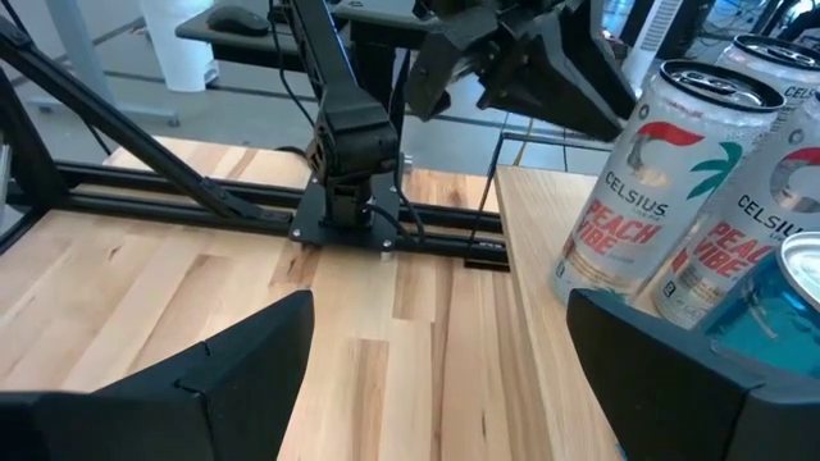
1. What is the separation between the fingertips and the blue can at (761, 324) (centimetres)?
Estimated at 11.9 centimetres.
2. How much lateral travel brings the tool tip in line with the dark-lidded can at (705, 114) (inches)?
It's 4.8 inches right.
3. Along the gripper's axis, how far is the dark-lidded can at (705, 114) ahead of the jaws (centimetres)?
9.4 centimetres more.
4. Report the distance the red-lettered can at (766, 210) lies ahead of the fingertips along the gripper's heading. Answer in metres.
Close to 0.110 metres.
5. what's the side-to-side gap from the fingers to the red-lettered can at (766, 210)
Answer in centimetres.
About 17.8 centimetres right, I think.
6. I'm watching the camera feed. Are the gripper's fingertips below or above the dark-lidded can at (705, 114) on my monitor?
The gripper's fingertips appear below the dark-lidded can at (705, 114) in the photo.
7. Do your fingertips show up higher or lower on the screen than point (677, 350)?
In the camera image, the fingertips appear higher than point (677, 350).
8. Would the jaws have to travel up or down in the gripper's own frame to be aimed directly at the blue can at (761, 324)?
Move the gripper down.
